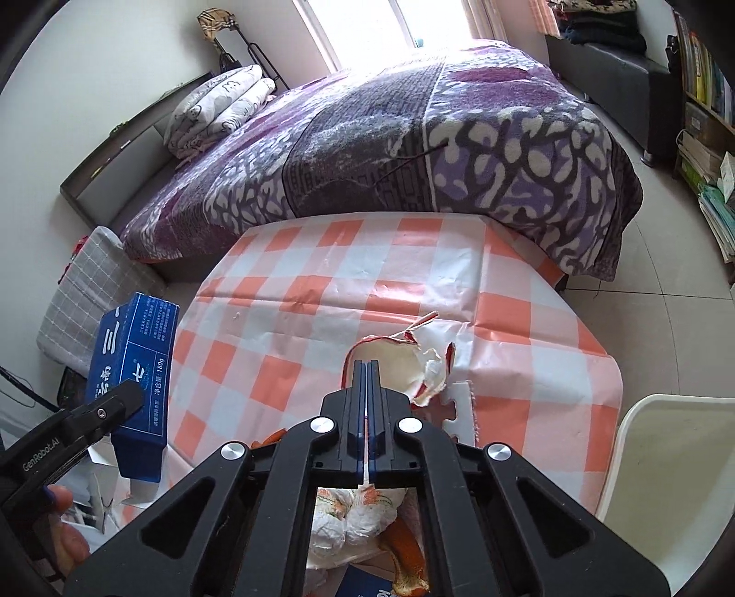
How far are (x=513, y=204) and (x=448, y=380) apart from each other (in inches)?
10.06

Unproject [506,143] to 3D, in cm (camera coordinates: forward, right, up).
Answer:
(29.2, 17.9, 20.0)

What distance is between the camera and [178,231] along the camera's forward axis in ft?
2.30

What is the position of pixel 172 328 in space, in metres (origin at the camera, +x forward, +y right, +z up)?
(0.170, -0.141, -0.021)

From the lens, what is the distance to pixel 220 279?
0.44 m

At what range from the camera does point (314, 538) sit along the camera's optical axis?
12.5cm

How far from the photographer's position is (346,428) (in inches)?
3.22

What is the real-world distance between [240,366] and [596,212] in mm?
494

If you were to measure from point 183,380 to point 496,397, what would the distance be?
41.2 centimetres

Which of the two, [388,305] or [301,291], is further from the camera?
[301,291]

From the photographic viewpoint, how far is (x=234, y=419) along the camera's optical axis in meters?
0.28

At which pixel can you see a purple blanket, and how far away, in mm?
(414,137), 346 mm

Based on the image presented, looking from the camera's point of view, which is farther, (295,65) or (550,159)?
(295,65)

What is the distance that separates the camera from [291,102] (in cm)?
102.6

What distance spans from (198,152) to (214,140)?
0.17 m

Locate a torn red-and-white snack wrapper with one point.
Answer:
(404, 363)

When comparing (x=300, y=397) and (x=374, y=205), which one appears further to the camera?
(x=374, y=205)

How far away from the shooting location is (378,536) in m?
0.15

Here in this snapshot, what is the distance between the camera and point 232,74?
1214mm
